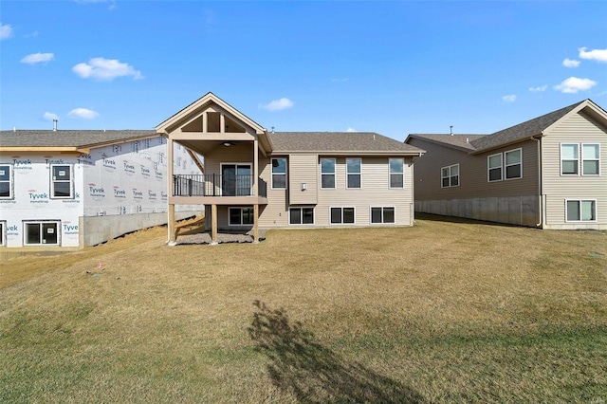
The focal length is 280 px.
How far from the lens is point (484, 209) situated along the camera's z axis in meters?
17.7

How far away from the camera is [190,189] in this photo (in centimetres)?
1338

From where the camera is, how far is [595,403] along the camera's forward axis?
2.92m

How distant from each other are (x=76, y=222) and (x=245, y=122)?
10.2 meters

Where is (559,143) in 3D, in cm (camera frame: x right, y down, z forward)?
(1287, -294, 1407)

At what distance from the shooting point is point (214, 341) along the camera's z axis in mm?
4406

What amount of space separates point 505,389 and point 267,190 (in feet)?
44.3

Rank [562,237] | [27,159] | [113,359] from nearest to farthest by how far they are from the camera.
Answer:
[113,359] < [562,237] < [27,159]

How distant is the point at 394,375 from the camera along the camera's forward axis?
11.2ft

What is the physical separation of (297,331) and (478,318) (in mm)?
3210

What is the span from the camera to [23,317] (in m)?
5.62

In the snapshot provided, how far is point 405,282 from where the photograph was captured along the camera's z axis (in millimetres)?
6734

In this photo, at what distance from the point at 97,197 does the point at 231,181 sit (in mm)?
7187

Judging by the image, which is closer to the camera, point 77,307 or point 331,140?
point 77,307

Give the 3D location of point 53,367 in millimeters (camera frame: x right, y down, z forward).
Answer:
(-3466, 2296, 3877)

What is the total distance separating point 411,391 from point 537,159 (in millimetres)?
15814

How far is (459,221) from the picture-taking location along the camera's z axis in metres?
17.5

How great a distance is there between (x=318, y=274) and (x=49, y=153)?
49.3ft

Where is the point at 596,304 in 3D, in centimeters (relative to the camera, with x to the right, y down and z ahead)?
(561, 197, 536)

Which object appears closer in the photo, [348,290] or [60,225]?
[348,290]

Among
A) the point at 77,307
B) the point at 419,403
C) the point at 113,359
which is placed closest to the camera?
the point at 419,403

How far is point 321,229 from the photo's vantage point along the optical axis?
15.2 metres

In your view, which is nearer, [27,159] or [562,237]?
[562,237]
